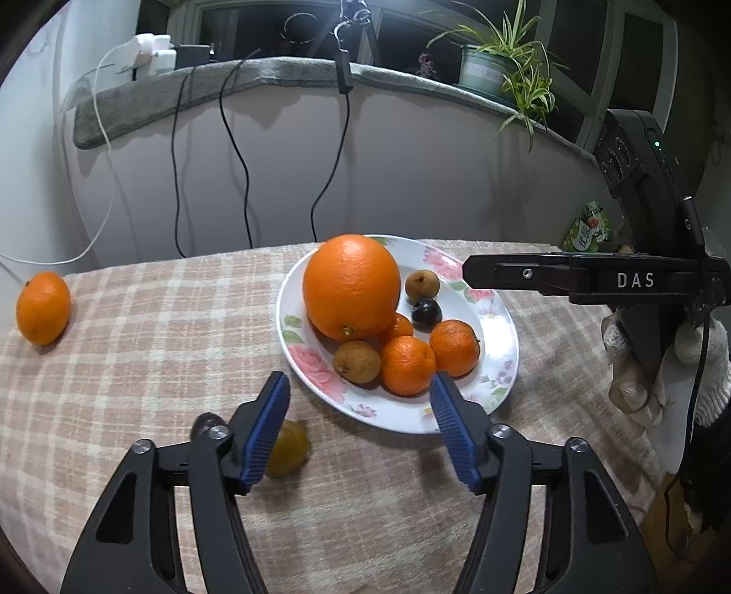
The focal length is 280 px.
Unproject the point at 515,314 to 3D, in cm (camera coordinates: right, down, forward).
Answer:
(16.2, 1.1, 26.2)

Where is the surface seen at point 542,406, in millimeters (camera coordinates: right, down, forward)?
(151, 85, 187)

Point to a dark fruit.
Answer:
[203,423]

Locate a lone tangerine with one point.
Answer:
(44, 307)

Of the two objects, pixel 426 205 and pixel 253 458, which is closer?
pixel 253 458

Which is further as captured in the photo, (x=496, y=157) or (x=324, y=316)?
(x=496, y=157)

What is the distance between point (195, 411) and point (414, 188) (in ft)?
1.517

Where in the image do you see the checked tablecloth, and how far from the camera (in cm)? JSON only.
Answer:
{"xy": [160, 328], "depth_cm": 18.2}

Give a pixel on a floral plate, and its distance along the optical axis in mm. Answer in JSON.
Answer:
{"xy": [497, 365], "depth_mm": 180}

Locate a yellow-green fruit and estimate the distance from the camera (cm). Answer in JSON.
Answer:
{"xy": [286, 448], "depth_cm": 12.6}

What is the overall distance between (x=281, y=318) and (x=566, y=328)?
30.0cm

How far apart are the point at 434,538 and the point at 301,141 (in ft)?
1.499

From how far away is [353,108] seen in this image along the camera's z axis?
0.334 m

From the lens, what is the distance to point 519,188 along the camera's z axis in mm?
514

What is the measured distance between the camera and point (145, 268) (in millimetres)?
221

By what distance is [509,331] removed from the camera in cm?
19.7

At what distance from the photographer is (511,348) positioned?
186 mm

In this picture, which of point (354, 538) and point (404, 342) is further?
point (404, 342)

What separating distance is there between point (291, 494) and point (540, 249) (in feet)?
1.501

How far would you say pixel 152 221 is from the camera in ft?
1.163

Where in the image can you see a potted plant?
(497, 69)

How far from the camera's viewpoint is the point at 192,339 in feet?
0.605

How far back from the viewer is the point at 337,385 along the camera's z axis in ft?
0.508
